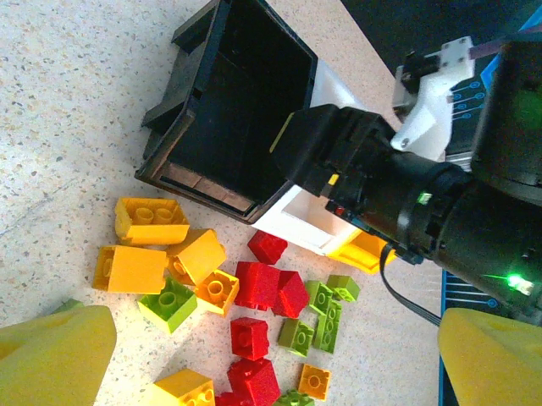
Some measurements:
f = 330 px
With a reach of 7.8 cm from the fingertips, would the gripper be able to touch the block at pixel <127, 270> without moving the arm?
[a] No
[b] Yes
a
Would the black open-topped rectangular plastic bin at pixel <243, 74> be close enough for the gripper if its fingertips can move just 20 cm?
[a] Yes
[b] No
b
